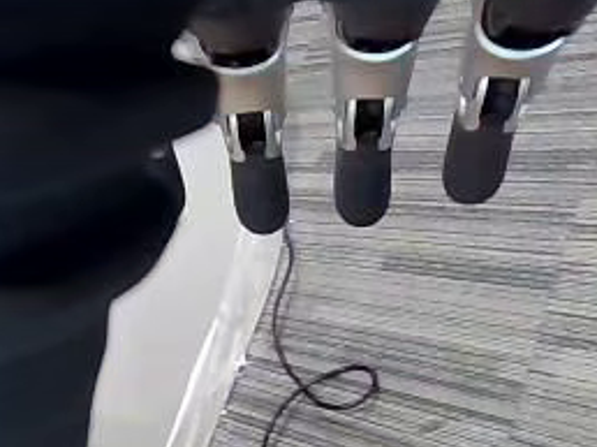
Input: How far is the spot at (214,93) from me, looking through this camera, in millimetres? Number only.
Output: 66
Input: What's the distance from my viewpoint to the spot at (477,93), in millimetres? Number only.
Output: 165
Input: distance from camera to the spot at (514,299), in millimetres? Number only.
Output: 779
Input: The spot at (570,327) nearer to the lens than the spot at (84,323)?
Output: No
